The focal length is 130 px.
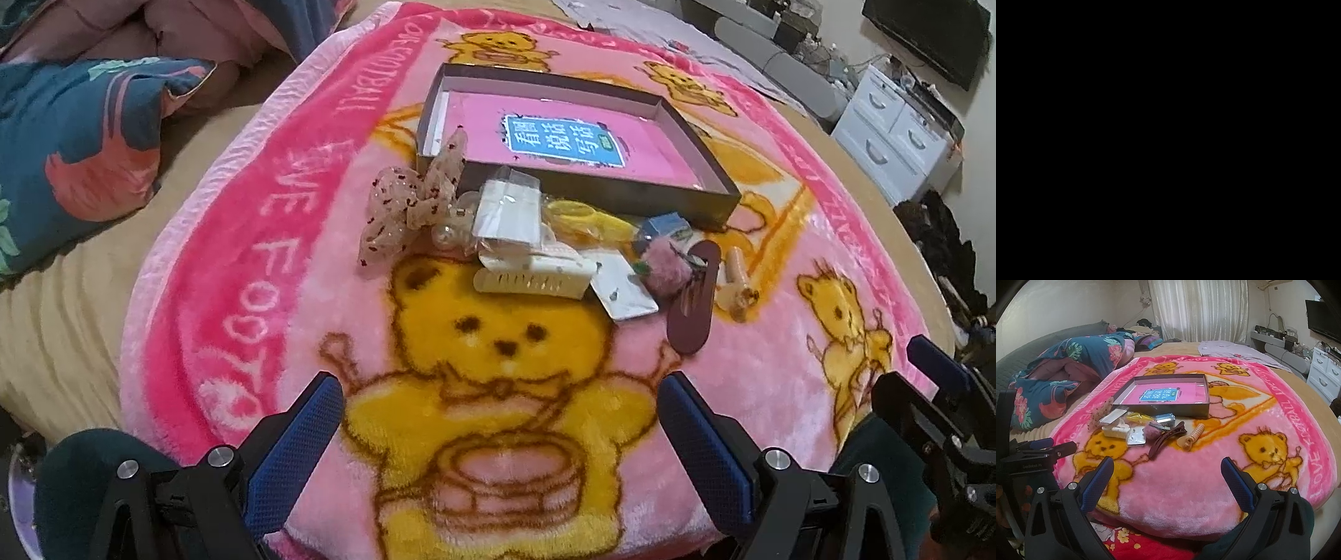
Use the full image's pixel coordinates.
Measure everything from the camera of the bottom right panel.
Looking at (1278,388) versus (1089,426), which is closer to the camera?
(1089,426)

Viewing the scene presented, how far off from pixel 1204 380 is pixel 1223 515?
0.440 metres

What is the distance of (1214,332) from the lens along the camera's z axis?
86.76 inches

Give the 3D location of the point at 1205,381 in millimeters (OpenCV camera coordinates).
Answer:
(139, -145, 454)

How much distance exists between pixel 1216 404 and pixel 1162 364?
48.9 centimetres

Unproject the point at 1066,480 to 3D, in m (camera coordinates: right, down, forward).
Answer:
(-0.253, 0.149, 0.234)

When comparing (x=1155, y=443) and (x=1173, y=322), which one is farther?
(x=1173, y=322)

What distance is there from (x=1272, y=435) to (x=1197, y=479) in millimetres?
223

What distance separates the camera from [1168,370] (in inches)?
25.81

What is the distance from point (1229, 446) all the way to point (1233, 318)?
302.9 centimetres

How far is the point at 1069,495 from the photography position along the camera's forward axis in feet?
0.179

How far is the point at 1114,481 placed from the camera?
227 mm

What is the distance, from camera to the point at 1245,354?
835 millimetres

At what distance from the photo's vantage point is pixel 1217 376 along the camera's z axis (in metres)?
0.543

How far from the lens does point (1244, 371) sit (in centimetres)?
59.2

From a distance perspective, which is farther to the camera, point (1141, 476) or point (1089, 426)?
point (1089, 426)

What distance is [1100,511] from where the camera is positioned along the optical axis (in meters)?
0.217
